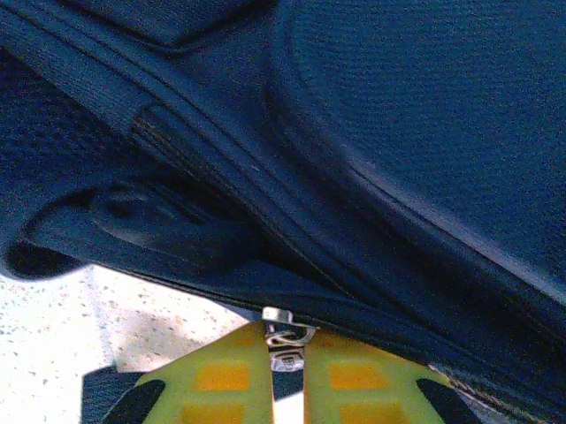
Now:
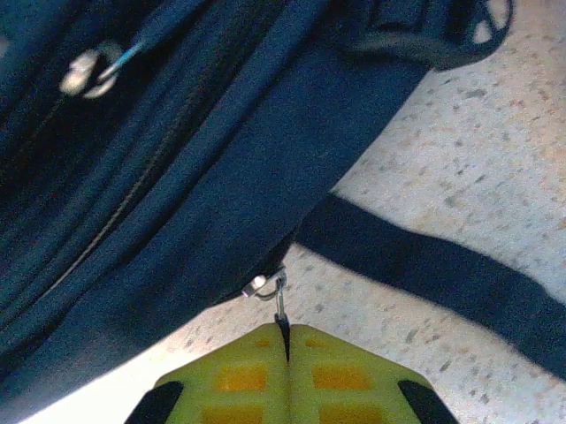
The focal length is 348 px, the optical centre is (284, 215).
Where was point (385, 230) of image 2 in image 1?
out of view
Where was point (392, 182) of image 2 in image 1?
out of view
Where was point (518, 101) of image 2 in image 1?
out of view
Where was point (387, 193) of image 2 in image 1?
out of view
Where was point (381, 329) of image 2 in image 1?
out of view
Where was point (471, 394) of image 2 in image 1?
out of view
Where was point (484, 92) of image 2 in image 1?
out of view
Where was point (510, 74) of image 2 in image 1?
out of view
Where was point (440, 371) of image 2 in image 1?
out of view
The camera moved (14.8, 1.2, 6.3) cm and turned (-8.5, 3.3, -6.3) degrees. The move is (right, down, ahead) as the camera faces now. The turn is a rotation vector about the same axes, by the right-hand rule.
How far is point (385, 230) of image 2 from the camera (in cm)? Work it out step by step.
In image 1: out of view, so can't triangulate
Depth by eye ≈ 12.8 cm
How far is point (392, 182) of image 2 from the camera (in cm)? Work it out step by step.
In image 1: out of view, so can't triangulate
Depth by eye ≈ 13.0 cm
